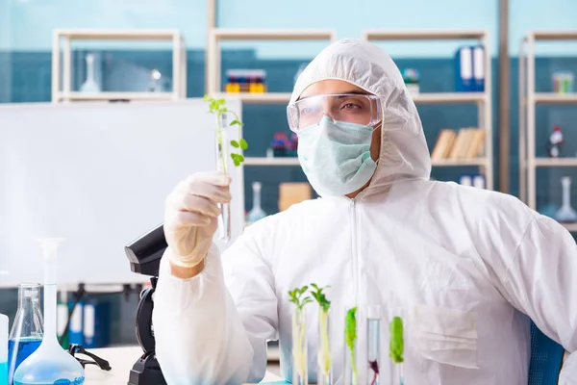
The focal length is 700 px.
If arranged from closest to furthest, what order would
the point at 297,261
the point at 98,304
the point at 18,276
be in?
the point at 297,261, the point at 18,276, the point at 98,304

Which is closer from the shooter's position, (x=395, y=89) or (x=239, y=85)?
(x=395, y=89)

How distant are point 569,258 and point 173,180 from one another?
146cm

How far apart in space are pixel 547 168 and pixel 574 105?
489mm

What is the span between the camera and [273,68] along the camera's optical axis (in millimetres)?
4988

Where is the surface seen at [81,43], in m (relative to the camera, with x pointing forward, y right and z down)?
(4.98, -1.48, -1.06)

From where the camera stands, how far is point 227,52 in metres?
5.02

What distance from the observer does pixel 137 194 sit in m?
2.50

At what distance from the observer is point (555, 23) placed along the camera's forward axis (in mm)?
4934

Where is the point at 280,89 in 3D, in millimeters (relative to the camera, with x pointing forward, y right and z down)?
(4988, -59, -735)

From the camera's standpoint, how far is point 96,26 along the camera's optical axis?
5.00 meters

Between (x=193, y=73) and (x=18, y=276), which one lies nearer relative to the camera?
(x=18, y=276)

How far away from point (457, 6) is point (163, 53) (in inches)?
84.0

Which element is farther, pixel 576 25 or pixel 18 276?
pixel 576 25

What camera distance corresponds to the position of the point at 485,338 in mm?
1543

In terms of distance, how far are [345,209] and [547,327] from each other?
0.53m

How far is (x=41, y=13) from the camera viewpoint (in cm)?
499

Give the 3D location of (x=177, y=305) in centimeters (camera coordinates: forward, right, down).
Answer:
(135, -21, 22)

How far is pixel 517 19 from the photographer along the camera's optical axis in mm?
4949

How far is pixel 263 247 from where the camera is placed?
1.70 m

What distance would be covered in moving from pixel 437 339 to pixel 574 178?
12.4 feet

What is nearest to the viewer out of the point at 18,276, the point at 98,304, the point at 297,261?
the point at 297,261

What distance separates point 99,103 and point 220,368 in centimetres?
141
